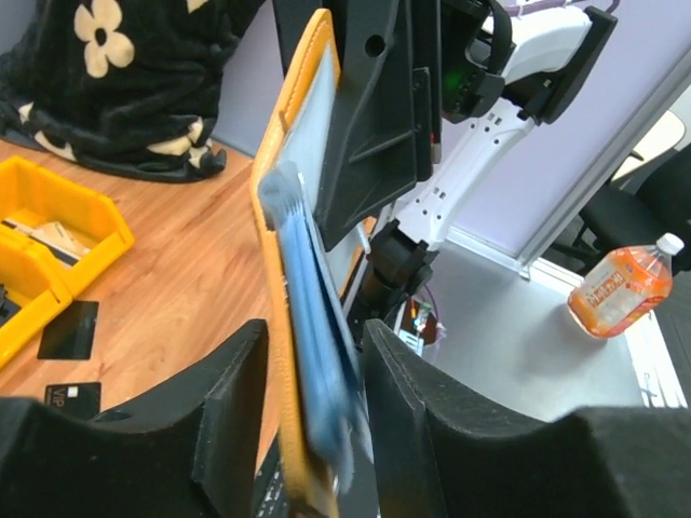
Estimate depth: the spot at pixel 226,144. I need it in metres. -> 0.98 m.
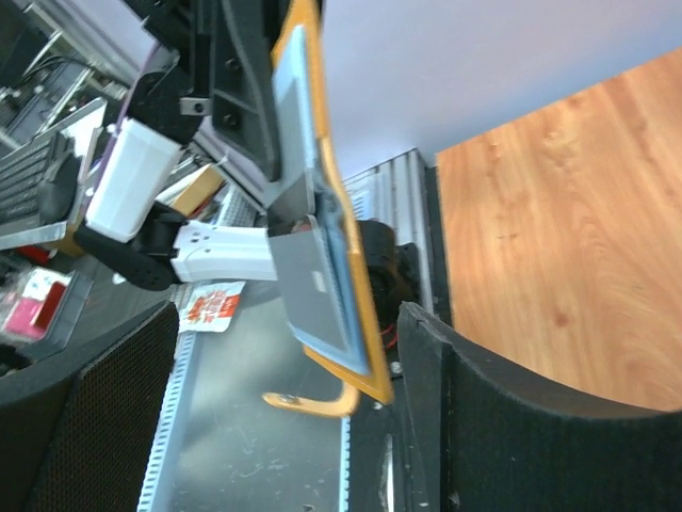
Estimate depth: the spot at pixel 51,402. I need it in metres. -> 0.07 m.
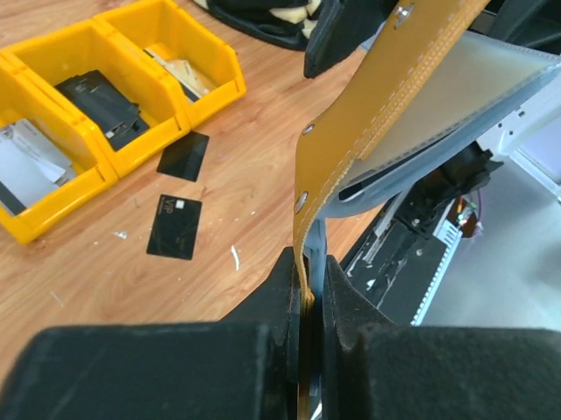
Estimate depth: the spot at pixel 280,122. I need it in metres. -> 0.63 m.
